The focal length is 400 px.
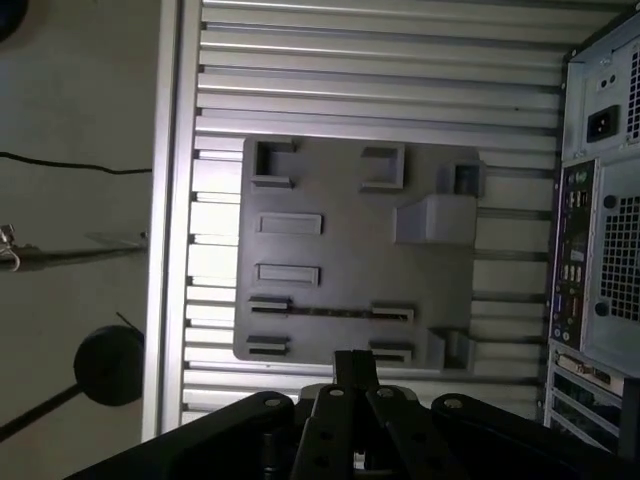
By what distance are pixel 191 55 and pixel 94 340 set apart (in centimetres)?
104.7

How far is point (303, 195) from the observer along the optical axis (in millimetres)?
360

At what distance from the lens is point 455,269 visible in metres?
0.364

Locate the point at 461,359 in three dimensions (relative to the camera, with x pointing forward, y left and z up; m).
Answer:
(0.340, -0.122, -0.099)

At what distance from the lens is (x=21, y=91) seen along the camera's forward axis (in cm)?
116.2

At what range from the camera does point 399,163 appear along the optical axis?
1.066 ft

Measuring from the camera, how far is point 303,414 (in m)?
0.111

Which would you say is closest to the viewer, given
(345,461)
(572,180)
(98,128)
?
(345,461)

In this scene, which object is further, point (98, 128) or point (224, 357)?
point (98, 128)

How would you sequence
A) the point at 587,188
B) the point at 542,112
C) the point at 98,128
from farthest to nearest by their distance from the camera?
the point at 98,128 > the point at 542,112 > the point at 587,188

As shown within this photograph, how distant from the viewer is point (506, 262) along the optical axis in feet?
1.211

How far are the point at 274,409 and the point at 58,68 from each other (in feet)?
4.661

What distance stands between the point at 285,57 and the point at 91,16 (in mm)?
1132

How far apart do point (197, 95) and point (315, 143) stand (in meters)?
0.121

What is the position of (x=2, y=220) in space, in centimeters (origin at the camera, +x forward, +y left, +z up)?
(117.4, 95.6, 7.2)

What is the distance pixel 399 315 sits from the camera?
34.8 cm

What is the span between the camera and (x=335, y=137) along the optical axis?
1.202ft

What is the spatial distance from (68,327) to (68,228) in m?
0.297

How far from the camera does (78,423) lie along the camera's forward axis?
118.7cm

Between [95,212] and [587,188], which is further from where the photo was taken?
[95,212]

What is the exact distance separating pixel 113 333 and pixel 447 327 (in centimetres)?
107.5

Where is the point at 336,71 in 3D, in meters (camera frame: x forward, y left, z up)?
(0.366, -0.015, 0.161)
